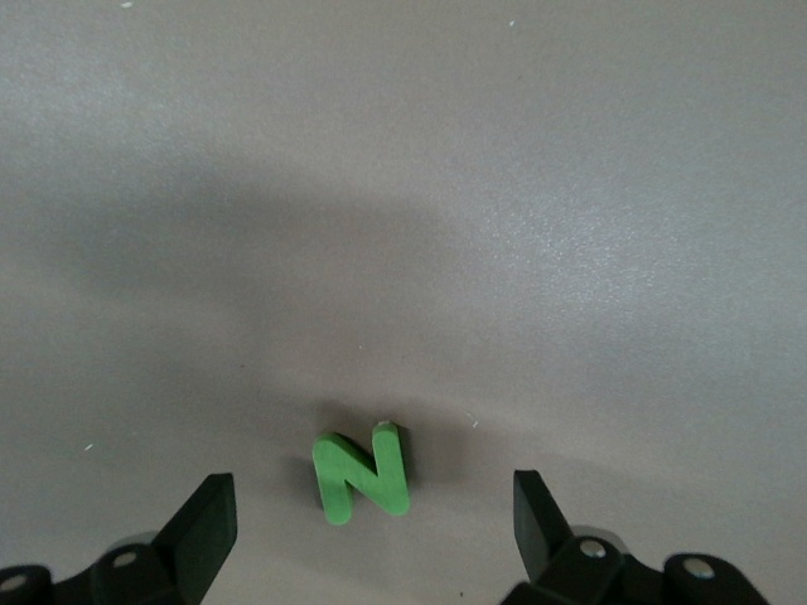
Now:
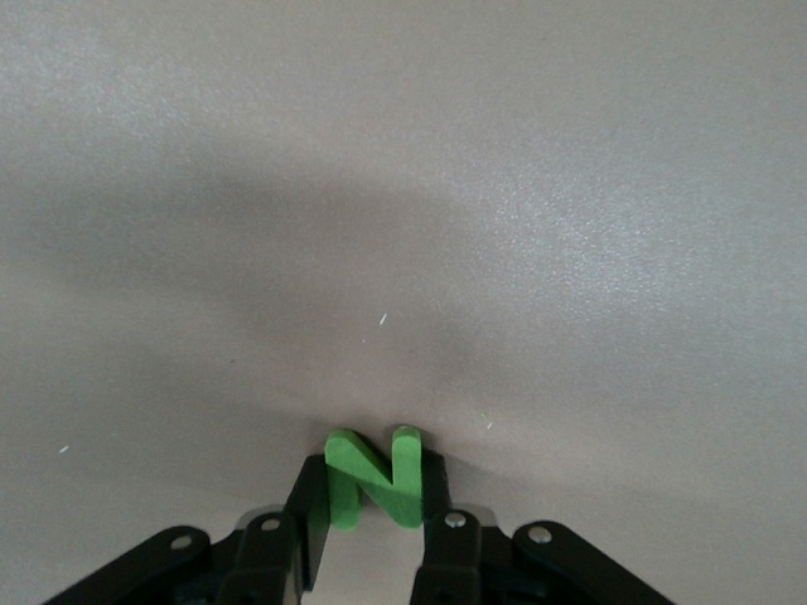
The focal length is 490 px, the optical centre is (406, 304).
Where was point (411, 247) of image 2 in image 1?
[403, 263]
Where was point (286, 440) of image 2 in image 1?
[290, 438]
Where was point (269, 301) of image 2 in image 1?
[274, 312]
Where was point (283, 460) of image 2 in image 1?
[287, 456]
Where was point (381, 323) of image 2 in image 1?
[376, 331]
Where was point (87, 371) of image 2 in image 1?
[110, 375]
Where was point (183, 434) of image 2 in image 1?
[196, 432]
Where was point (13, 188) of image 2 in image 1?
[46, 211]
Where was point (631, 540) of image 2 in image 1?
[606, 529]
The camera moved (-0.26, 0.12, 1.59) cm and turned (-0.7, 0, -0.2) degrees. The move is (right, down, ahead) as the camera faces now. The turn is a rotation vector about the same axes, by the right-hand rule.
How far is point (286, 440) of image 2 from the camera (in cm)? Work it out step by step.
Same point in image 1: (290, 438)
Lens distortion: small
With the camera's turn undone = (290, 438) rotated by (0.7, 0, 0.2) degrees = (290, 431)
Disparity in y = 431 − 440 = -9 px, too small to triangulate
Depth by eye ≈ 15.4 cm
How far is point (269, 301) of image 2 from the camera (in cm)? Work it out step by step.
Same point in image 1: (274, 312)
Lens distortion: small
With the camera's turn undone = (274, 312) rotated by (0.7, 0, 0.2) degrees = (274, 306)
Disparity in x = 274 − 269 = 5 px, too small to triangulate
Depth by eye ≈ 14.7 cm
